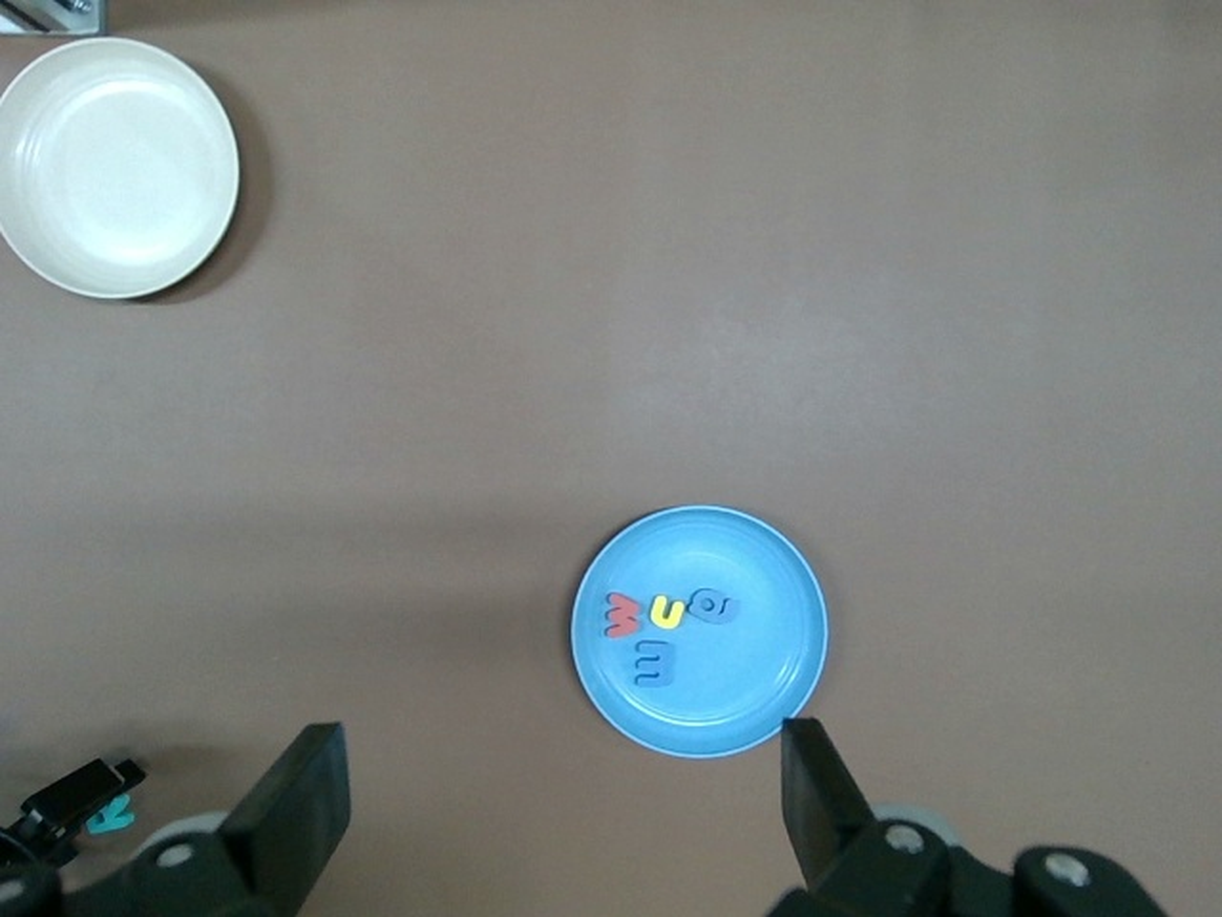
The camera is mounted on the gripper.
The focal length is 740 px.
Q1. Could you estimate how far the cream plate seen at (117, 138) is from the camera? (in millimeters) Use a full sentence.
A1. From the lens, the cream plate seen at (117, 138) is about 593 mm away.

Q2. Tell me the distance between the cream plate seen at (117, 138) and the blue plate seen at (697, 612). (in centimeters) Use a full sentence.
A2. Measured point to point, the cream plate seen at (117, 138) and the blue plate seen at (697, 612) are 60.4 cm apart.

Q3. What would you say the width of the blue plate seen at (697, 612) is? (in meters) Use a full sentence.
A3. Side to side, the width of the blue plate seen at (697, 612) is about 0.198 m.

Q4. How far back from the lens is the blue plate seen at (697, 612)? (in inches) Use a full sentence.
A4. Along the camera's viewing axis, the blue plate seen at (697, 612) is 23.1 in out.

